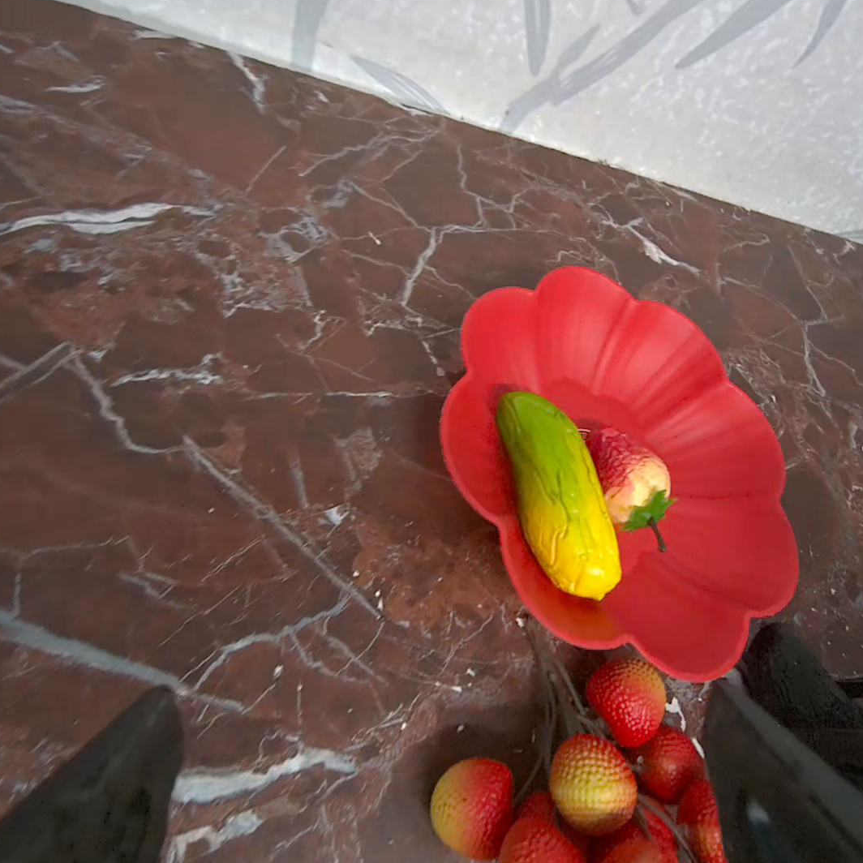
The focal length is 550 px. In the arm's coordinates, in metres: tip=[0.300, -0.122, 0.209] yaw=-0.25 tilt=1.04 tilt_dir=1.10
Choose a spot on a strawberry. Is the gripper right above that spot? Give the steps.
Strawberry: pixel (624, 691)
Going straight down, the gripper lands at: (287, 742)
Error right in the picture ≈ 0.164 m
Error up in the picture ≈ 0.020 m
Picture right, in the arm's axes = (cos(yaw), sin(yaw)) = (cos(-0.25), sin(-0.25)) = (0.969, -0.247)
Picture up, in the arm's axes = (-sin(yaw), cos(yaw)) = (0.247, 0.969)
Move = error right · picture right + error up · picture up = 0.164 · (0.969, -0.247) + 0.020 · (0.247, 0.969) = (0.164, -0.021) m
New position = tip + move = (0.300, -0.122) + (0.164, -0.021) = (0.464, -0.143) m
Distance to move = √(0.164² + (-0.021)²) = 0.165 m
Lined up (within 0.02 m)? 0.165 ≥ 0.02, so no
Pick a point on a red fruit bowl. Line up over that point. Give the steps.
Red fruit bowl: pixel (614, 357)
Going straight down, the gripper lands at: (287, 742)
Error right in the picture ≈ 0.210 m
Error up in the picture ≈ 0.238 m
Picture right, in the arm's axes = (cos(yaw), sin(yaw)) = (cos(-0.25), sin(-0.25)) = (0.969, -0.247)
Picture up, in the arm's axes = (-sin(yaw), cos(yaw)) = (0.247, 0.969)
Move = error right · picture right + error up · picture up = 0.210 · (0.969, -0.247) + 0.238 · (0.247, 0.969) = (0.262, 0.179) m
New position = tip + move = (0.300, -0.122) + (0.262, 0.179) = (0.562, 0.057) m
Distance to move = √(0.262² + 0.179²) = 0.317 m
Lined up to begin with (within 0.02 m)? 0.317 ≥ 0.02, so no
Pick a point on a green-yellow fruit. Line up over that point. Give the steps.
Green-yellow fruit: pixel (565, 519)
Going straight down, the gripper lands at: (287, 742)
Error right in the picture ≈ 0.133 m
Error up in the picture ≈ 0.101 m
Picture right, in the arm's axes = (cos(yaw), sin(yaw)) = (cos(-0.25), sin(-0.25)) = (0.969, -0.247)
Picture up, in the arm's axes = (-sin(yaw), cos(yaw)) = (0.247, 0.969)
Move = error right · picture right + error up · picture up = 0.133 · (0.969, -0.247) + 0.101 · (0.247, 0.969) = (0.154, 0.065) m
New position = tip + move = (0.300, -0.122) + (0.154, 0.065) = (0.454, -0.057) m
Distance to move = √(0.154² + 0.065²) = 0.167 m
Lined up to begin with (within 0.02 m)? 0.167 ≥ 0.02, so no
